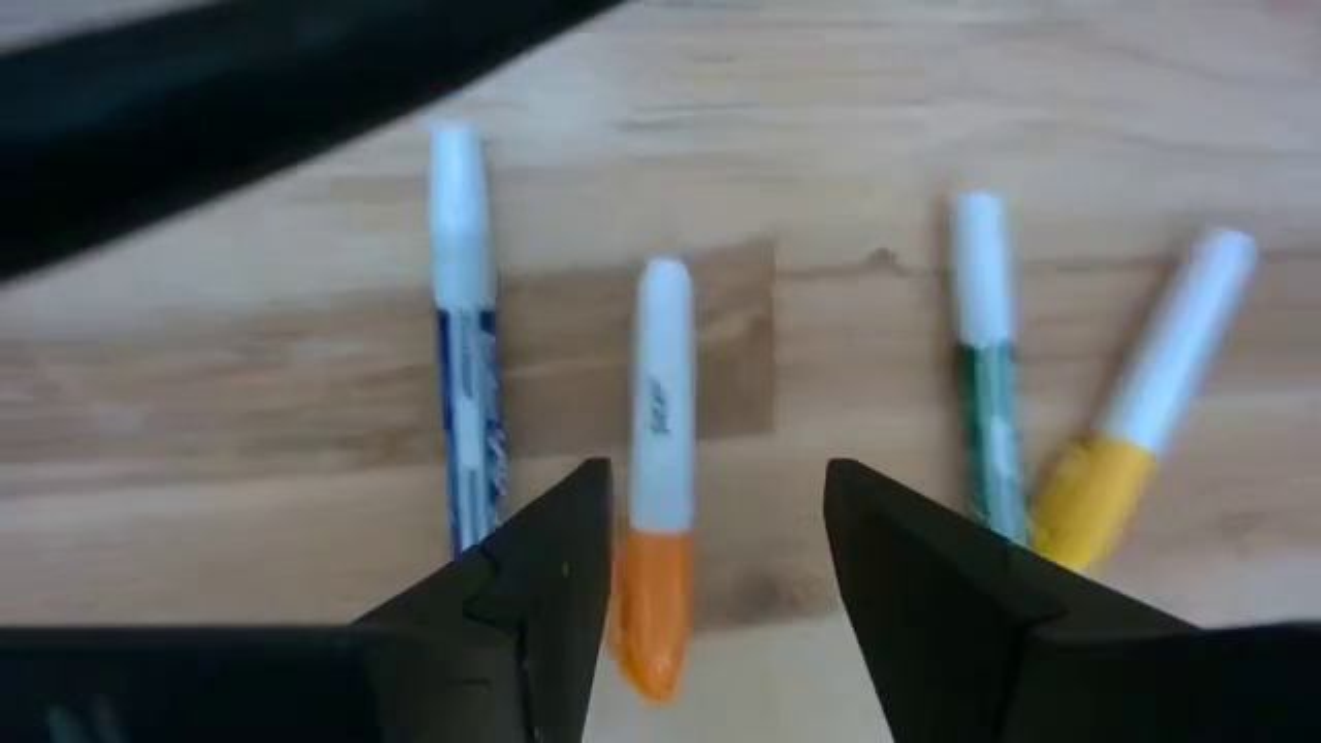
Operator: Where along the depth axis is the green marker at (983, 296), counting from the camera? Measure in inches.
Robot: 5.2
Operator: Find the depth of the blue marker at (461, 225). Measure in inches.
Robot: 4.4
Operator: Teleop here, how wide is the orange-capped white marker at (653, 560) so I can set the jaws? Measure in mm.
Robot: 12
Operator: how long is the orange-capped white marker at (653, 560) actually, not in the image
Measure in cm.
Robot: 8.6
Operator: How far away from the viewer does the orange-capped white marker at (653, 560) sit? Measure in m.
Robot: 0.128
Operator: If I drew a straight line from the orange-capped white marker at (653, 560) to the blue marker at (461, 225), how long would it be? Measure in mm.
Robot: 70
